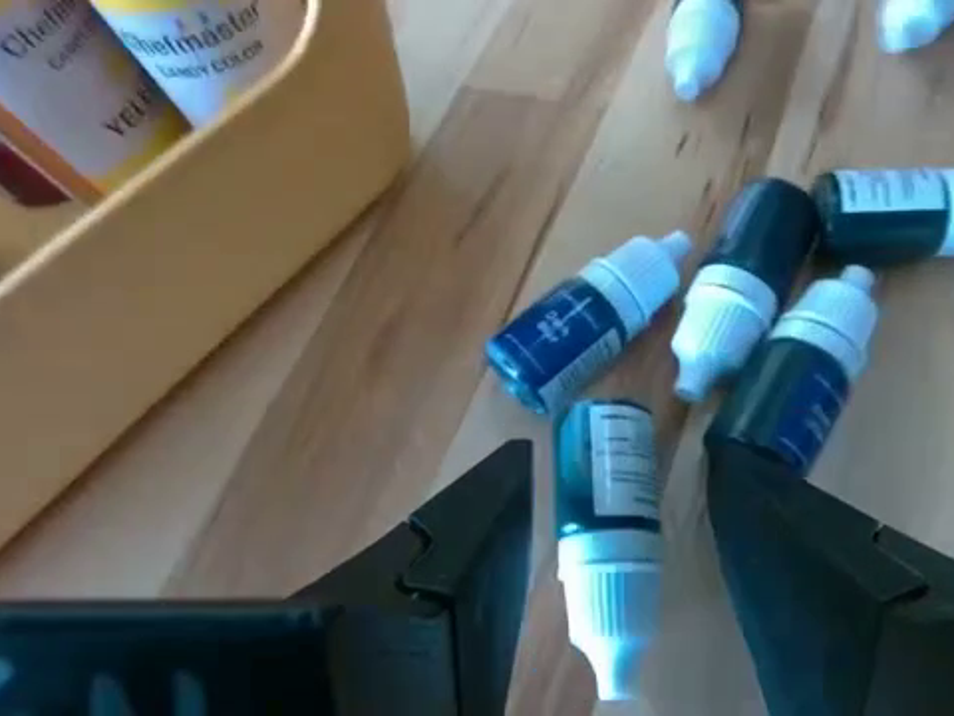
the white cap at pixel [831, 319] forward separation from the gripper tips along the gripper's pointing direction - 17 mm
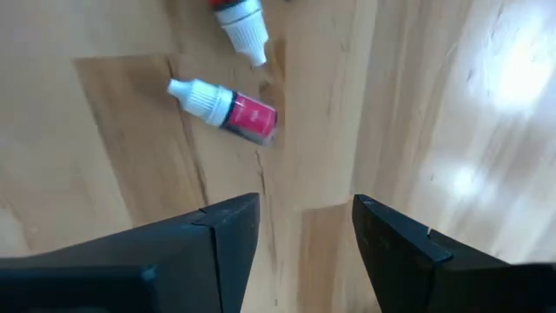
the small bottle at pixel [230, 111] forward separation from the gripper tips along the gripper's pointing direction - 29 mm
